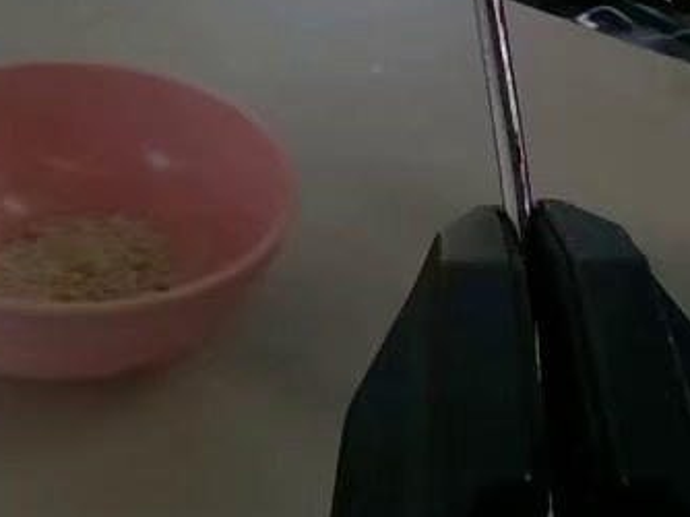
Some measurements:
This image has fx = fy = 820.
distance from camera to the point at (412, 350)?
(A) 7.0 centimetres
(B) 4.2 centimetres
A
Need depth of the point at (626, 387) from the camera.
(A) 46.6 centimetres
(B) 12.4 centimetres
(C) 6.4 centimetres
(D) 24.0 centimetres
C
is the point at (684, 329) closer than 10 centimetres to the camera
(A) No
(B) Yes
B
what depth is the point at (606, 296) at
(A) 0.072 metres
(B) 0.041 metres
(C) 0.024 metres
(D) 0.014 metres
A
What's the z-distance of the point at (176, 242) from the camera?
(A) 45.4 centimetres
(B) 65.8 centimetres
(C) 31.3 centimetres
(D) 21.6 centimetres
C
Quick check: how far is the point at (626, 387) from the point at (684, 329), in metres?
0.009 metres
